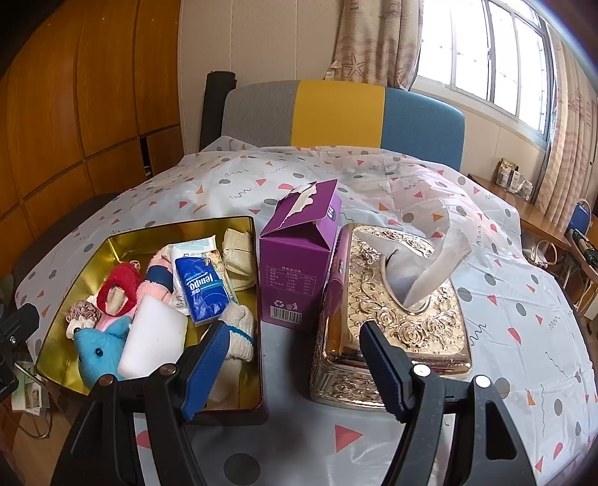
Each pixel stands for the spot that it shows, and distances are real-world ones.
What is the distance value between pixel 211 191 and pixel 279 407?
0.476 meters

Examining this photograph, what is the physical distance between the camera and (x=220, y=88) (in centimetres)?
94.4

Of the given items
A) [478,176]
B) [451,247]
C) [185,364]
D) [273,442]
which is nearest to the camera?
[185,364]

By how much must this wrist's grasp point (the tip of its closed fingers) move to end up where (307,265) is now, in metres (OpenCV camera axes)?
(0.010, -0.032, 0.064)

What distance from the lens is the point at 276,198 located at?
0.522 m

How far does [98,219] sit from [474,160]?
5.695 ft

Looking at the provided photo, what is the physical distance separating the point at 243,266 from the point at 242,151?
720 millimetres

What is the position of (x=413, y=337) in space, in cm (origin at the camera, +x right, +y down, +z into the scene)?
(8.0, 5.1, 13.4)

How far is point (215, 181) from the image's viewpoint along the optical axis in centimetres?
54.4

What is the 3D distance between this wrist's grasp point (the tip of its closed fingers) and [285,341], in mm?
127

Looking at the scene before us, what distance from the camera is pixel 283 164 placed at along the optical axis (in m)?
0.646

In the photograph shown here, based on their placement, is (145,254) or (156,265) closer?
(156,265)

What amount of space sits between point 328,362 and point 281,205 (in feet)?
0.494

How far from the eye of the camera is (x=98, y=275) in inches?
11.11

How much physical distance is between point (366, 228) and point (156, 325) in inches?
9.36

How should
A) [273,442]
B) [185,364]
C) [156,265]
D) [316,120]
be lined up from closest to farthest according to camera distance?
[185,364] → [273,442] → [156,265] → [316,120]

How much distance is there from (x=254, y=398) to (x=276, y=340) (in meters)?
0.074

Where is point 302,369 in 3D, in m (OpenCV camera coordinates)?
(0.009, 0.112, 0.218)

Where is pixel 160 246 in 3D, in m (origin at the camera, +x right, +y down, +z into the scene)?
(-0.232, -0.026, 0.353)

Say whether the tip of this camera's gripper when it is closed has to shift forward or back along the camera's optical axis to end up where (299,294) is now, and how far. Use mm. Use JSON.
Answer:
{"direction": "forward", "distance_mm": 88}

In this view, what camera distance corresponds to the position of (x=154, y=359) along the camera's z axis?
0.162 metres

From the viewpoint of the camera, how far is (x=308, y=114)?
0.849 m

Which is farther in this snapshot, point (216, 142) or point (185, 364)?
point (216, 142)

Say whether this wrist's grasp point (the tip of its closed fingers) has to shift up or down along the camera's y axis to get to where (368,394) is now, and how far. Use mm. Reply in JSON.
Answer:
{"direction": "down", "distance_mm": 68}

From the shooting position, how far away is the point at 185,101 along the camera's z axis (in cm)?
115.5

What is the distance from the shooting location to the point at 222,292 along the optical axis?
238 millimetres

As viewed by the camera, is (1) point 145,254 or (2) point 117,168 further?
(2) point 117,168
